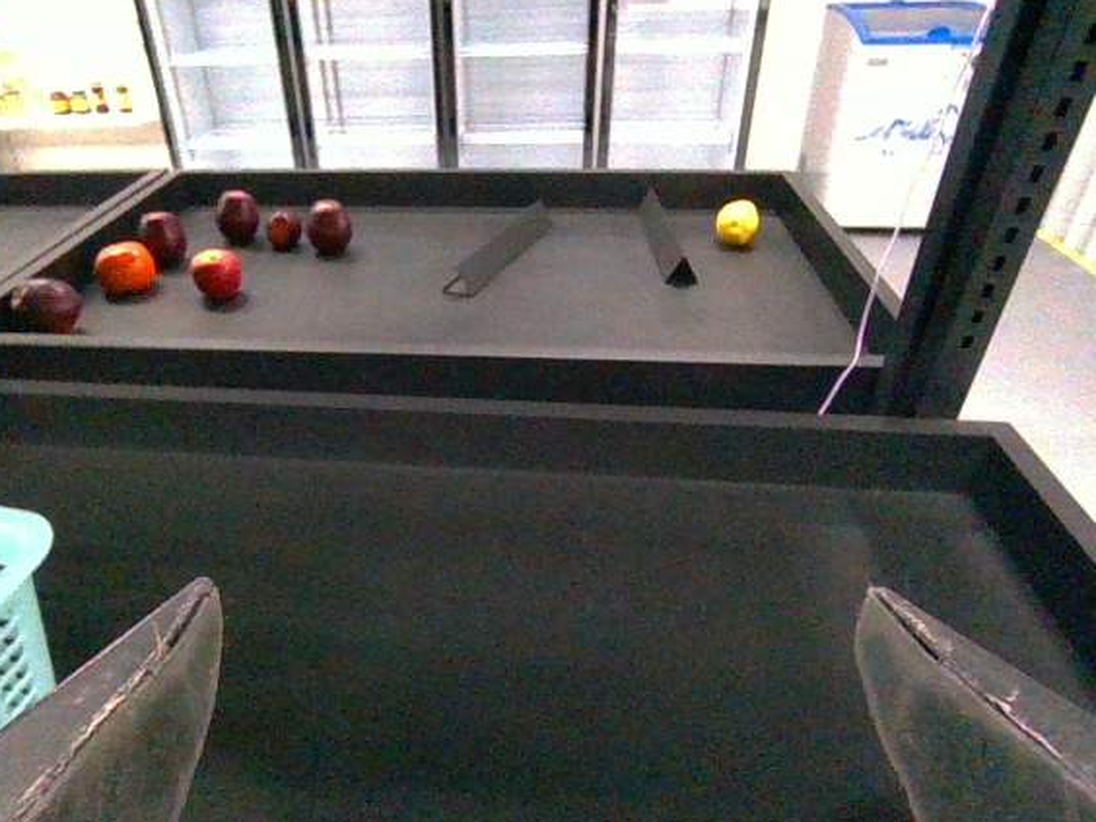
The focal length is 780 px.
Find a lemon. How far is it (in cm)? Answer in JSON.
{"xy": [741, 222], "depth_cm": 125.1}
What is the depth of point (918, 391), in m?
0.74
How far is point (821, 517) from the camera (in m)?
0.72
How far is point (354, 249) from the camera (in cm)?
130.5
